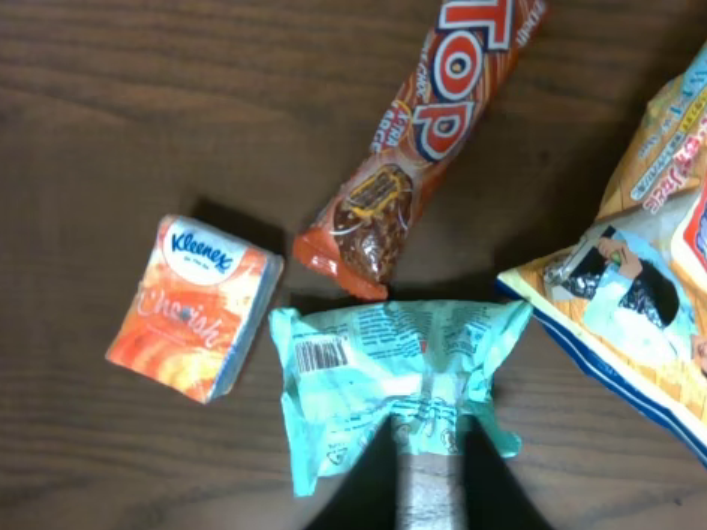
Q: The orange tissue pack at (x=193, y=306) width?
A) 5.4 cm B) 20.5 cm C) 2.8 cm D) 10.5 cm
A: A) 5.4 cm
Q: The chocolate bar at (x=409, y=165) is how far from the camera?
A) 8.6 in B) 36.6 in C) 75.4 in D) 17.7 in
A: A) 8.6 in
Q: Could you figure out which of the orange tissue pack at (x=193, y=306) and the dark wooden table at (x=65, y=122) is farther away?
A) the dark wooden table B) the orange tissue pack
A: A) the dark wooden table
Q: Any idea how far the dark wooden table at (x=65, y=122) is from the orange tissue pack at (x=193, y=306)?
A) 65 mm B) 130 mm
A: B) 130 mm
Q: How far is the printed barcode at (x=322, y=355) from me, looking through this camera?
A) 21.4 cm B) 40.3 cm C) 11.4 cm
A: A) 21.4 cm
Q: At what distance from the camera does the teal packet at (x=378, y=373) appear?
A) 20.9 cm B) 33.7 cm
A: A) 20.9 cm
